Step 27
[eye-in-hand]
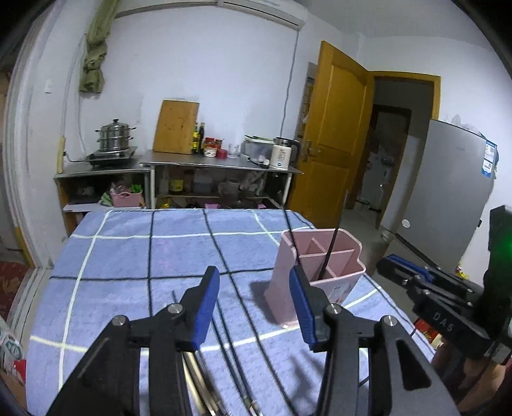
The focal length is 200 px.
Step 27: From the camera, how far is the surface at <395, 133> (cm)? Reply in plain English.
246cm.
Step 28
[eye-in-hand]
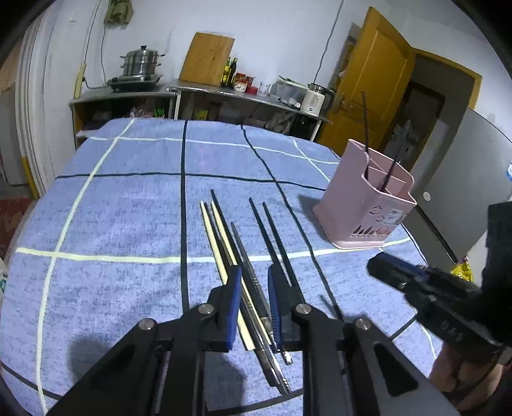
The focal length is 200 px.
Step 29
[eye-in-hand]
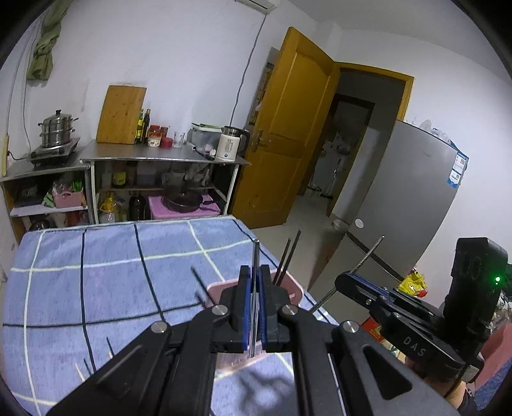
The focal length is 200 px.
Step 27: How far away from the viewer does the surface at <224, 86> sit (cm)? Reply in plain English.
Roughly 136cm.
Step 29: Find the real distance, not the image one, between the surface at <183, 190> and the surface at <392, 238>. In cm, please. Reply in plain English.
145cm or so.
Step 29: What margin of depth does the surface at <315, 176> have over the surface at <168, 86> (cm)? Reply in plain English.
243cm more distance.
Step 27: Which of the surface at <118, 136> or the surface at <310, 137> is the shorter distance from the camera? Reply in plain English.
That's the surface at <118, 136>.
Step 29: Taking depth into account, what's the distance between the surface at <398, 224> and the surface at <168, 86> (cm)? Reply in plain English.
~178cm
